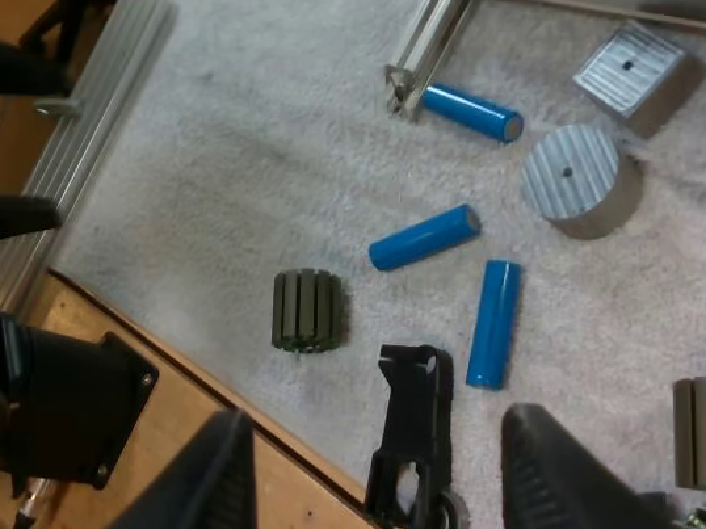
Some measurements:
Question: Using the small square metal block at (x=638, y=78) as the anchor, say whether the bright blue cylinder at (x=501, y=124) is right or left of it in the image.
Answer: left

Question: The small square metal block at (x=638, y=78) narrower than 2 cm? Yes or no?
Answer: no

